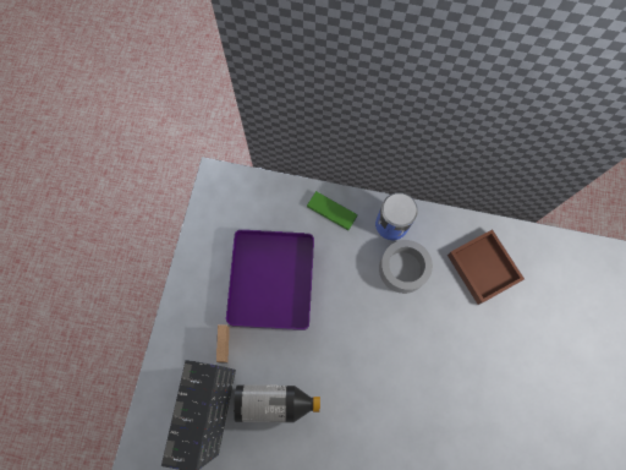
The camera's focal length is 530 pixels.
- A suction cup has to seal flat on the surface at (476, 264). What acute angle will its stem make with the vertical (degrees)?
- About 0°
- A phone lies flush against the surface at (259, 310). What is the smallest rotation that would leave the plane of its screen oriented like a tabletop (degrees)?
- About 0°
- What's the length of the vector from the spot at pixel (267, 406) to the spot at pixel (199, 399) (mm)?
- About 187 mm
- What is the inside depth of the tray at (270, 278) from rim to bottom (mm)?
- About 27 mm
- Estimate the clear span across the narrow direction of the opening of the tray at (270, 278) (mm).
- About 168 mm
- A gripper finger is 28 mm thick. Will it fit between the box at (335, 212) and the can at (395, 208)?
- Yes
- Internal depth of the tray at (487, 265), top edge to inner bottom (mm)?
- About 25 mm
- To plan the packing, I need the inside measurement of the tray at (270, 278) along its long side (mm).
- About 201 mm
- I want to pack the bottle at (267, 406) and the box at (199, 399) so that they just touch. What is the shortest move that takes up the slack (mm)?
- About 13 mm
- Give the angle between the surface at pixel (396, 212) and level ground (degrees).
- About 0°
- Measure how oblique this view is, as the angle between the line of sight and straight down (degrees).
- About 16°
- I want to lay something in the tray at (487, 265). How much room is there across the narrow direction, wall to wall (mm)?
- About 93 mm
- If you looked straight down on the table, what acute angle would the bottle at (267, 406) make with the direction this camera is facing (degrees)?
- About 89°
